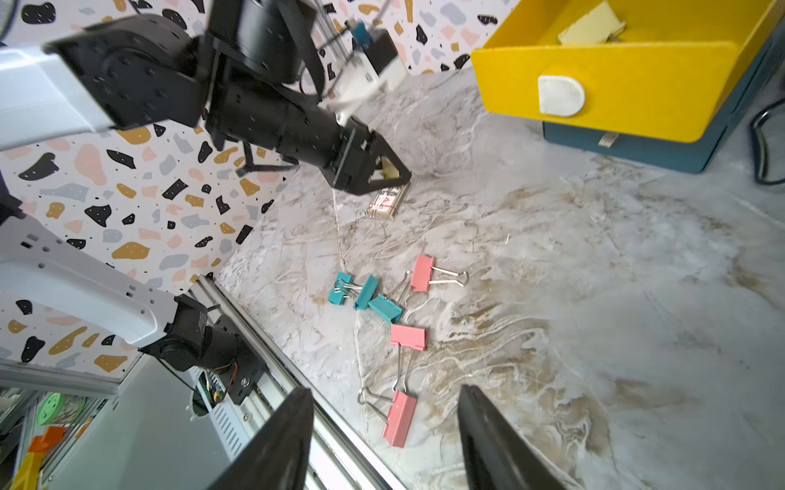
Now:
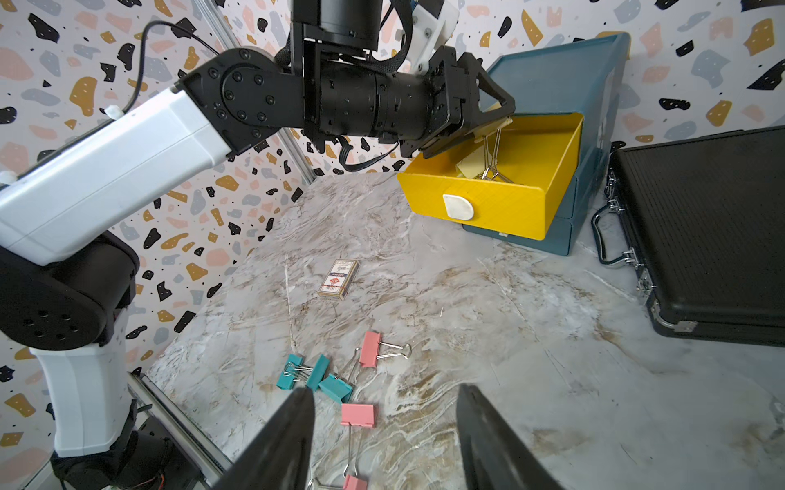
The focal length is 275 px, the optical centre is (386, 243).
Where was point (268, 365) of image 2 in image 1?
[319, 280]
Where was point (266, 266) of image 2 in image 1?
[314, 183]
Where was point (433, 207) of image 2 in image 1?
[518, 100]
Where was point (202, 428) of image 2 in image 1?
[265, 329]
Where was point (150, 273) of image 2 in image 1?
[208, 187]
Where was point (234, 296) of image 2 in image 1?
[285, 212]
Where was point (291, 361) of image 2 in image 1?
[341, 279]
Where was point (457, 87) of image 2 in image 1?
out of view
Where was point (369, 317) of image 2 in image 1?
[421, 239]
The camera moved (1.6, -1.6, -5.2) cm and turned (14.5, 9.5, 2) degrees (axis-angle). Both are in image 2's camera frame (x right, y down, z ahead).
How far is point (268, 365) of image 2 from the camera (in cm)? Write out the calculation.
Same point in image 1: (319, 280)
Lens distortion: small
With the camera's turn undone = (319, 280) rotated by (-14.5, -9.5, -2) degrees = (264, 363)
Parallax in x = 264 - 268 = -4 px, too small to triangulate
Estimated depth ≈ 50.7 cm
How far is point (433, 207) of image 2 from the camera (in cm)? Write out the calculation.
Same point in image 1: (518, 100)
Lens distortion: small, but non-square pixels can throw off triangulation
Estimated depth ≈ 36.8 cm
